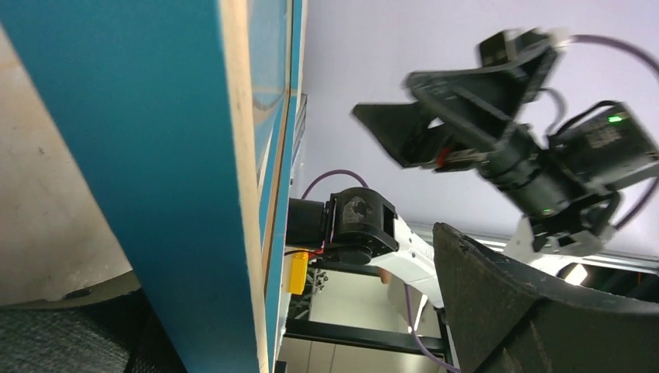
* **depth at pixel (x=318, y=148):** 74cm
* **distance camera to pixel (x=472, y=166):** 28cm
* **farther target (pixel (x=383, y=81), pixel (x=490, y=210)):** Pixel (x=490, y=210)
* **camera range to pixel (x=238, y=313):** 7cm
